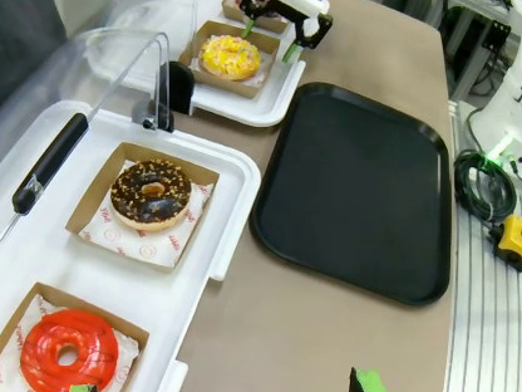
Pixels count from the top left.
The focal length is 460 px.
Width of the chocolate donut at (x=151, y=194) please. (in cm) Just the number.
9.0
